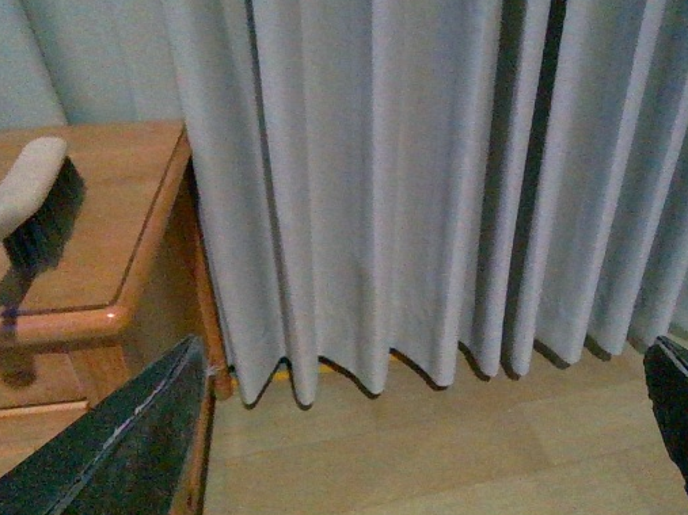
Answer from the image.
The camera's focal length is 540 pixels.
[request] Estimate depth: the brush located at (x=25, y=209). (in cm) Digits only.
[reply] 40.3
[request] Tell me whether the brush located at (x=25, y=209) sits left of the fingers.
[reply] Yes
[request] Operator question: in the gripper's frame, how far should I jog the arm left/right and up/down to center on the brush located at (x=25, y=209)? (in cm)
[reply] 27.4 to the left; 11.5 down
